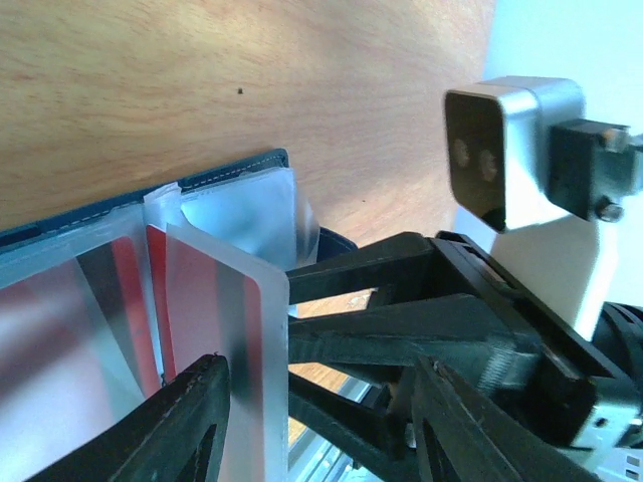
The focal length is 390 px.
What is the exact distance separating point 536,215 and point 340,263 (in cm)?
6.6

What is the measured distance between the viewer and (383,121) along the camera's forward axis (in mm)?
266

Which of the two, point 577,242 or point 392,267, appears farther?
point 392,267

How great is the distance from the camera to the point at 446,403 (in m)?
0.075

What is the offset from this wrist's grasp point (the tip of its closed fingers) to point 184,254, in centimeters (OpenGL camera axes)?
(-3.4, 3.0, -0.4)

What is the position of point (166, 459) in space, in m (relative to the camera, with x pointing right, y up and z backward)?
(-0.026, -0.037, -0.066)

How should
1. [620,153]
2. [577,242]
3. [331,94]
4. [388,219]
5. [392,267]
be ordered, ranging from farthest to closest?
[388,219] → [331,94] → [392,267] → [577,242] → [620,153]

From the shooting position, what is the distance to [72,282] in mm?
99

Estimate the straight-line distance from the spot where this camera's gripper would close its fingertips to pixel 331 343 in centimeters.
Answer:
1.6

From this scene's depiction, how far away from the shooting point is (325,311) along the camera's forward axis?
0.829 ft

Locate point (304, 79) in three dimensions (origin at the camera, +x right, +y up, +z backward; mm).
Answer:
(-6, 71, -175)

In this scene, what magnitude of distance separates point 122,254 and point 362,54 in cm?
17.2

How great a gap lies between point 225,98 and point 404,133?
20.3 centimetres

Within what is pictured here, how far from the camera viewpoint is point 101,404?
11.1cm

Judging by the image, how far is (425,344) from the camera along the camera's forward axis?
0.104m

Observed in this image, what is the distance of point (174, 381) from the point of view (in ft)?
0.254

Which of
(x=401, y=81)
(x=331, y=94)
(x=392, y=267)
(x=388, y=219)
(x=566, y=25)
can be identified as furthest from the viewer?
(x=566, y=25)

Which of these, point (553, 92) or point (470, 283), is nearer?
point (553, 92)

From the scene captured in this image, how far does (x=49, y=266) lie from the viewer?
3.73 inches

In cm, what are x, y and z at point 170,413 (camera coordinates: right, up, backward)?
(-2.5, -3.0, -6.7)

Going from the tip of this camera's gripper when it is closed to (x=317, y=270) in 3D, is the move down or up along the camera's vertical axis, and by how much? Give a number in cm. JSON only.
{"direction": "up", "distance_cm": 2.2}

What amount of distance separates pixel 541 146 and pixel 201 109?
0.102 meters

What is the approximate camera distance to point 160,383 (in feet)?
0.420

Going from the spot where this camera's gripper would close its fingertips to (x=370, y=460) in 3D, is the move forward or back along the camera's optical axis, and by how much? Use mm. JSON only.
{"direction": "forward", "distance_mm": 27}

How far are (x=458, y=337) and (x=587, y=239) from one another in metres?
0.050

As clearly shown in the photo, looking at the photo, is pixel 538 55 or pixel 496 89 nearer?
pixel 496 89

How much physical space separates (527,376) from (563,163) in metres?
0.059
